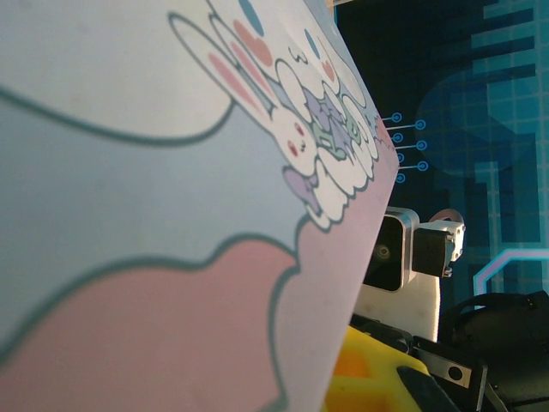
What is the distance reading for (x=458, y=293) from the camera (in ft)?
1.879

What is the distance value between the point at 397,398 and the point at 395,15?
69.1cm

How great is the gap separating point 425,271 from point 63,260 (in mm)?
175

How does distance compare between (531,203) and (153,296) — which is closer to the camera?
(153,296)

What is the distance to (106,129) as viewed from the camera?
0.044 m

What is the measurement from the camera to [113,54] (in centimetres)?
4.8

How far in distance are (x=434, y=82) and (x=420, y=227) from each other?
19.62 inches

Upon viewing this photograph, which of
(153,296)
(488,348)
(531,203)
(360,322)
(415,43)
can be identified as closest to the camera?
(153,296)

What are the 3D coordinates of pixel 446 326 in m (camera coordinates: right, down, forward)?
(0.116, 0.082, 0.223)

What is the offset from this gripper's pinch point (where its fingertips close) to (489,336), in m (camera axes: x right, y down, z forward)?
(0.134, 0.048, 0.115)

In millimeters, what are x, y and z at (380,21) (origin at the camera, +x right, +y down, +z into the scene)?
(195, -339, 609)

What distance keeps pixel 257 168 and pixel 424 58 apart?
634mm

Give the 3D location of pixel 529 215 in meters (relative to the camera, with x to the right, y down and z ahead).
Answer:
(0.409, 0.015, 0.529)

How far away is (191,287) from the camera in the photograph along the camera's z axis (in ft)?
0.154

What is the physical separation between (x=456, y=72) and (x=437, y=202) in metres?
0.223

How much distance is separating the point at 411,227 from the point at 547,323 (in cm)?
10.9

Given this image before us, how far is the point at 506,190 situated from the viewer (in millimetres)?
541

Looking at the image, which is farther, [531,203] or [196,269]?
[531,203]

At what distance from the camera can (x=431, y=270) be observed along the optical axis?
0.173 meters

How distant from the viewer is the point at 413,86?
592 mm

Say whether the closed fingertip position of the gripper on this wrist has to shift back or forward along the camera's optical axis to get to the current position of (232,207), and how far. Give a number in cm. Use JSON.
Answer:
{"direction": "back", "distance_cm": 3.6}

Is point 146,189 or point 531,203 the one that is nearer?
point 146,189

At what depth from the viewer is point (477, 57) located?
0.550 meters

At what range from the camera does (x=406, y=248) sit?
17.3 centimetres

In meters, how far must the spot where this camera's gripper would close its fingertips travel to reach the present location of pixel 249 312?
0.044

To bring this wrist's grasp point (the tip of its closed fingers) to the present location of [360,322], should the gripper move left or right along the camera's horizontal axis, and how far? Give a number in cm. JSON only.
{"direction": "right", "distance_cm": 4.6}

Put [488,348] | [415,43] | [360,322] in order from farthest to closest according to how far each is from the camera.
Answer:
[415,43], [488,348], [360,322]
